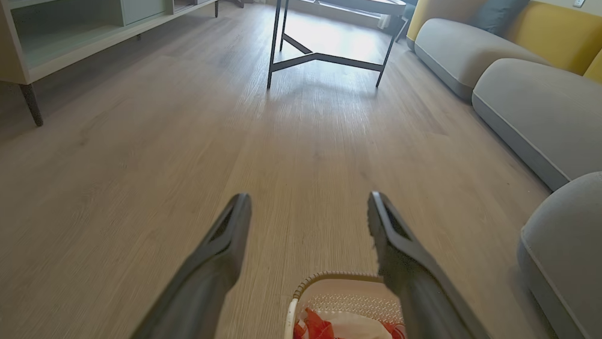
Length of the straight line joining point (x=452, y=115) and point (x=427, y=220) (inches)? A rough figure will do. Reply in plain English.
The straight-line distance between point (x=452, y=115) and point (x=427, y=220) is 38 inches.
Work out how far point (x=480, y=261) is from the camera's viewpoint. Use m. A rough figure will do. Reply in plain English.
The camera sees point (x=480, y=261) at a depth of 0.76 metres.
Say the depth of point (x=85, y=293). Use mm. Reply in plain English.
Point (x=85, y=293) is at a depth of 561 millimetres.
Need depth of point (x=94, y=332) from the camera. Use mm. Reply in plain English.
Point (x=94, y=332) is at a depth of 511 millimetres.
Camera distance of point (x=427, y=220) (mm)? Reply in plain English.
In this image, the depth of point (x=427, y=220) is roughly 860 millimetres.
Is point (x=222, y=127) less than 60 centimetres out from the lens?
No
